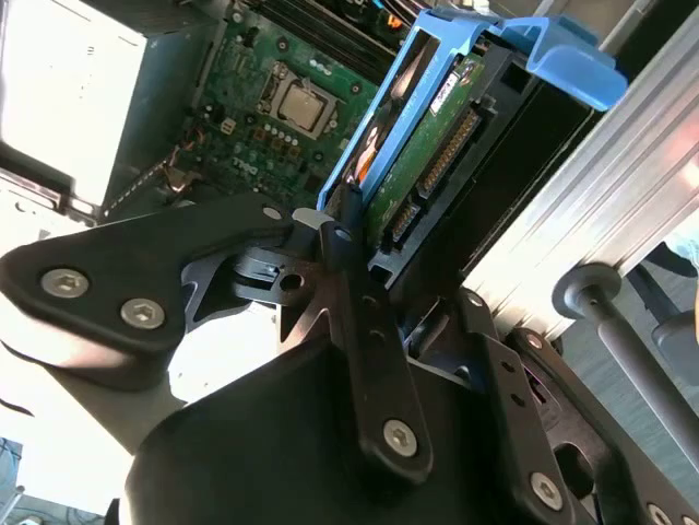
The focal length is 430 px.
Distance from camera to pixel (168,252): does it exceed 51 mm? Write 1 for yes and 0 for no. 1
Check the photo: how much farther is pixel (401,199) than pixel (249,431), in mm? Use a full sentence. The extra depth of pixel (401,199) over pixel (249,431) is 61 mm.
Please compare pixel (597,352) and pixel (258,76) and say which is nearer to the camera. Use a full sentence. Between pixel (597,352) and pixel (258,76), the lens is nearest to pixel (258,76).
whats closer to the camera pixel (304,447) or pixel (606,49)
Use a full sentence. Checking pixel (304,447) against pixel (606,49), the one with less depth is pixel (304,447).
